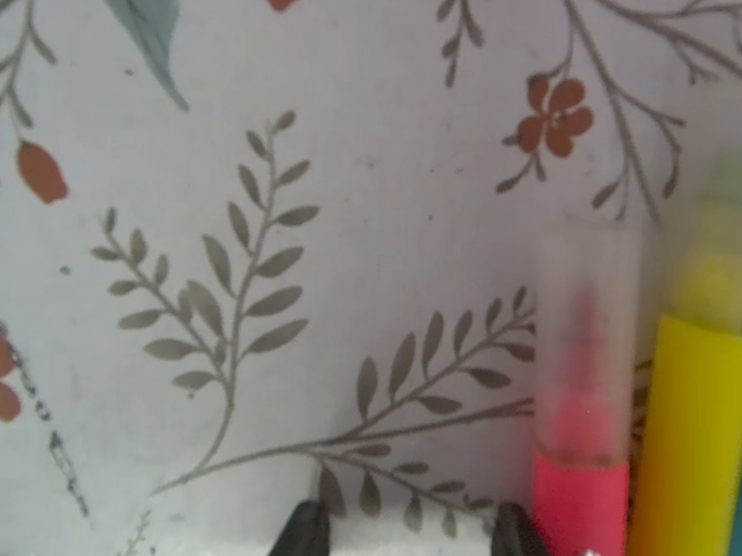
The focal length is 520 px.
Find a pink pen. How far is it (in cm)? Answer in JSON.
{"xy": [590, 259], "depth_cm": 9.1}
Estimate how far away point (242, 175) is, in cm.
8.7
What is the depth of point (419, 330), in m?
0.092
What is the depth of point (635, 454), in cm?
9.6
